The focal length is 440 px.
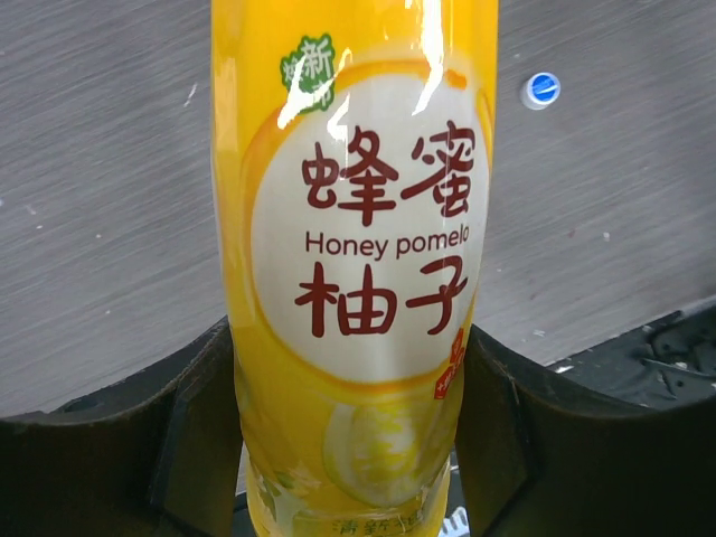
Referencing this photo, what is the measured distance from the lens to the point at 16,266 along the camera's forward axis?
41.3cm

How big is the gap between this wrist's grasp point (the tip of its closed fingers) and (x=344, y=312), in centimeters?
6.8

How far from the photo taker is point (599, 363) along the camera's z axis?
1.422 feet

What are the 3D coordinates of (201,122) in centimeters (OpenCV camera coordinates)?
(-14.7, -13.9, 40.9)

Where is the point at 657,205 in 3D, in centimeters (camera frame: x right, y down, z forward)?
(29.2, -6.4, 42.6)

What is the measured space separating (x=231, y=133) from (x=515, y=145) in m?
0.391

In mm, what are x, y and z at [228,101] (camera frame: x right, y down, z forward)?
(-24, -31, 79)

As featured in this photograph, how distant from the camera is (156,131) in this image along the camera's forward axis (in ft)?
1.341

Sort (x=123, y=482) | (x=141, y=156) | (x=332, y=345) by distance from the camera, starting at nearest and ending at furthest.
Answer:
1. (x=123, y=482)
2. (x=332, y=345)
3. (x=141, y=156)

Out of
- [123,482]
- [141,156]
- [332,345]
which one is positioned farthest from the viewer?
[141,156]

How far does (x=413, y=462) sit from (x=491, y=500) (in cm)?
2.0

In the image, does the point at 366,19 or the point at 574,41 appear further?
the point at 574,41

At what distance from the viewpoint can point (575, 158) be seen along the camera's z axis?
0.421 meters

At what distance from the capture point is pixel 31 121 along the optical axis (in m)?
0.405

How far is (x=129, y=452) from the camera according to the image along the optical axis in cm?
6.5

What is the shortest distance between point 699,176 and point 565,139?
0.139 m

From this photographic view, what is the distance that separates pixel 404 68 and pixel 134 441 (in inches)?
2.88

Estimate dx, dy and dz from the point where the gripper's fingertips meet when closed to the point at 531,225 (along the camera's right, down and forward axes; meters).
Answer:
(0.170, -0.062, 0.274)

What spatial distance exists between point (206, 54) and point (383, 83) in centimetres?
40.1

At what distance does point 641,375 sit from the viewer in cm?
43.3

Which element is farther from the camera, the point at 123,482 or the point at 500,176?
the point at 500,176

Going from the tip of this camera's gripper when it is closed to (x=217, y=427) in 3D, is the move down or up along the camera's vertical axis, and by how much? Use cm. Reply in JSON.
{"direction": "down", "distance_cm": 2.0}

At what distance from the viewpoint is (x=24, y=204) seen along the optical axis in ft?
1.344

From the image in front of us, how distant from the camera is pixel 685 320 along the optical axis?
43.1 centimetres

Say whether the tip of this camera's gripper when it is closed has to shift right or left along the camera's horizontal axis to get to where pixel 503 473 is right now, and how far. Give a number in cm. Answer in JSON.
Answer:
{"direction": "right", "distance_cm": 3.3}

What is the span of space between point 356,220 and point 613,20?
1.553 feet

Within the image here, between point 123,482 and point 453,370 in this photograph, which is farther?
point 453,370
